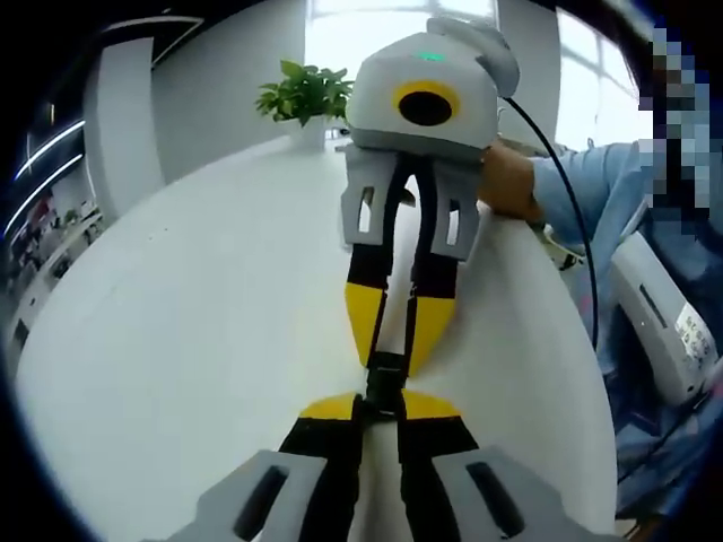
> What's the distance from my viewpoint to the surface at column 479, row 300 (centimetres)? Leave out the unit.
18.5
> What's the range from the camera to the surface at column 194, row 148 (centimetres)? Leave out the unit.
76.0
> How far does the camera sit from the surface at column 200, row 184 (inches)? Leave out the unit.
20.9
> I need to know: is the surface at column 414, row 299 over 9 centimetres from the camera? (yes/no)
yes
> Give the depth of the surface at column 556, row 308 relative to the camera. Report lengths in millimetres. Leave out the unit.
175
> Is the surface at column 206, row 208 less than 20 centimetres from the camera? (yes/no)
no
